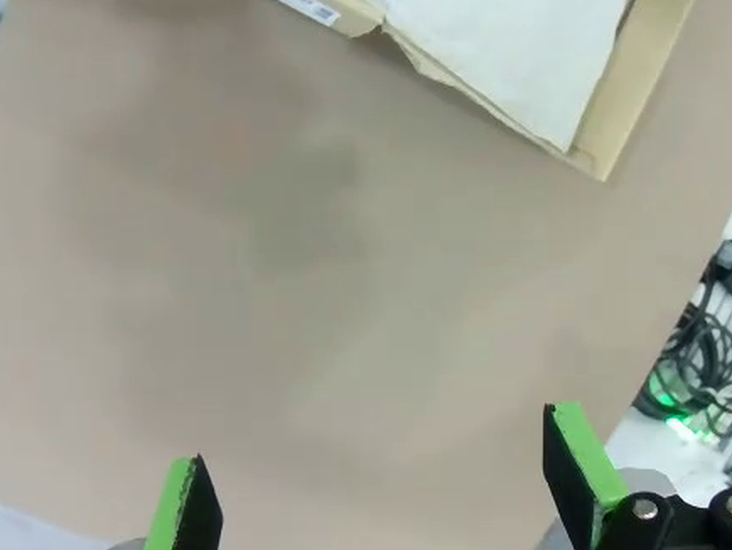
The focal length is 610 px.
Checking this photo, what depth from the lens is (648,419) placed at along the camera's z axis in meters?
0.66

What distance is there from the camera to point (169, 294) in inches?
16.51

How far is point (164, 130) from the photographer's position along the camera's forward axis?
14.96 inches

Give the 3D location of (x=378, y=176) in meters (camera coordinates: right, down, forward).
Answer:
(0.009, -0.069, 0.419)

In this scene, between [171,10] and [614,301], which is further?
[614,301]

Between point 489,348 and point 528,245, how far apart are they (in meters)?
0.09

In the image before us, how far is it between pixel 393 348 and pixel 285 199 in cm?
14.4

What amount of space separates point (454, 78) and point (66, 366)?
0.34 m

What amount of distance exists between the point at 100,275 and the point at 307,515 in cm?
27.6

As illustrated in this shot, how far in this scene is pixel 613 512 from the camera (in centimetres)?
8.9

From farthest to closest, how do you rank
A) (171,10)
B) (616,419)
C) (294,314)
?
(616,419) > (294,314) > (171,10)

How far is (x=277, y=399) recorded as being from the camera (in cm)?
46.5

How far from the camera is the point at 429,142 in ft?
1.37

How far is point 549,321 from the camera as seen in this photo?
1.599ft

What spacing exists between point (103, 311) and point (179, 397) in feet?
0.29

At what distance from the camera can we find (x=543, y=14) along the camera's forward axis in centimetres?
34.0

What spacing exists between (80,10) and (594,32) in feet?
1.16

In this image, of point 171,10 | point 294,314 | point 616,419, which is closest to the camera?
point 171,10

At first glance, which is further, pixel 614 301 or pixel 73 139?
pixel 614 301

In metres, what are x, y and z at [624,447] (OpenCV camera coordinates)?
(0.292, 0.194, 0.627)

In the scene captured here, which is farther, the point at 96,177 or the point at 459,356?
the point at 459,356

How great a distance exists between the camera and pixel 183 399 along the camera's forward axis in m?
0.45

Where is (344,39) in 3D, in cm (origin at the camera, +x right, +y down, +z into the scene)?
(-1.3, -15.6, 38.3)
